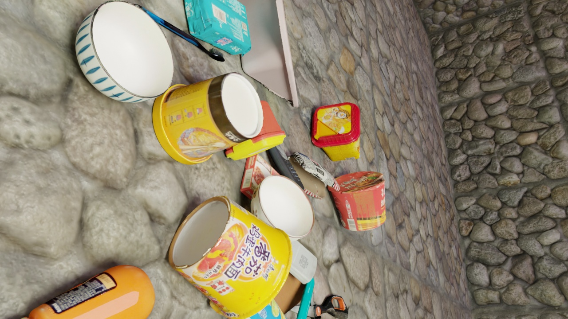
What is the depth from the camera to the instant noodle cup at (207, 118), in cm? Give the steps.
Edge pixels: (157, 139), (256, 90)
Real size across the view ≈ 15.5 cm
Apparent size = √((256 - 157)² + (139 - 90)²) = 110 px
Focal length ≈ 410 px
Depth = focal length × real size / apparent size = 410 × 15.5 / 110 = 57.8 cm
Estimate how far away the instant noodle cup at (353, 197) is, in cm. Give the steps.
Edge pixels: (356, 172), (356, 231)
Real size across the view ≈ 14.3 cm
Apparent size = 231 - 172 = 59 px
Depth = focal length × real size / apparent size = 410 × 14.3 / 59 = 99.4 cm
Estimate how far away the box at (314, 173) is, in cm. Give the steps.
Edge pixels: (291, 154), (323, 197)
Real size across the view ≈ 11.3 cm
Apparent size = √((323 - 291)² + (197 - 154)²) = 54 px
Depth = focal length × real size / apparent size = 410 × 11.3 / 54 = 85.8 cm
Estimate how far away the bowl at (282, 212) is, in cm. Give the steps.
Edge pixels: (257, 187), (312, 226)
Real size across the view ≈ 11.1 cm
Apparent size = √((312 - 257)² + (226 - 187)²) = 67 px
Depth = focal length × real size / apparent size = 410 × 11.1 / 67 = 67.9 cm
